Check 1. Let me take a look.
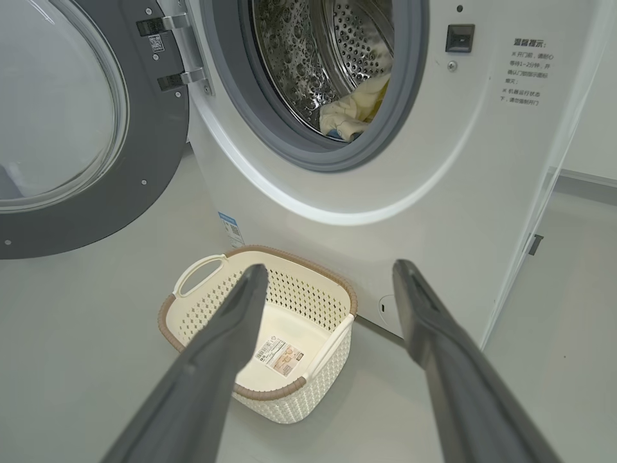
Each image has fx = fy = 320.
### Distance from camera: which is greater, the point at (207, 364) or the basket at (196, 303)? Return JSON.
{"value": "basket at (196, 303)"}

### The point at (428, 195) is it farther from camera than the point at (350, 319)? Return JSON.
{"value": false}

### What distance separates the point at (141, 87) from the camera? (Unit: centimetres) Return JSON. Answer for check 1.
{"value_cm": 45.1}

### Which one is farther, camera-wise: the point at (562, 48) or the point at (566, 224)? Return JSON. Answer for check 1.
{"value": "point at (566, 224)"}

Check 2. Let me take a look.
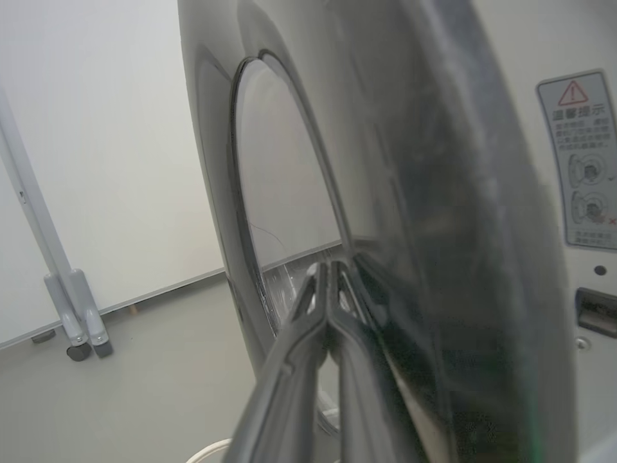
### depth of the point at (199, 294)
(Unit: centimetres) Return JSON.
{"value_cm": 126.8}

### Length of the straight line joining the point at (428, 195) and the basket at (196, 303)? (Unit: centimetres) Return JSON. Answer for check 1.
{"value_cm": 42.4}

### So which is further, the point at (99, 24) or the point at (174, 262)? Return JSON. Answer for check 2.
{"value": "point at (174, 262)"}

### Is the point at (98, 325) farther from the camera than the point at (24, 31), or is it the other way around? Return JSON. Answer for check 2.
{"value": "point at (98, 325)"}

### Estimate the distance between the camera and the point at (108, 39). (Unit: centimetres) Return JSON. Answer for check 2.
{"value_cm": 95.2}

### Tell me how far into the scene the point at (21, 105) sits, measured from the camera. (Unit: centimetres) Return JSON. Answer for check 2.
{"value_cm": 86.6}

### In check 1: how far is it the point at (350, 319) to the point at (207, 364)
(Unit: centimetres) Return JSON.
{"value_cm": 37.0}

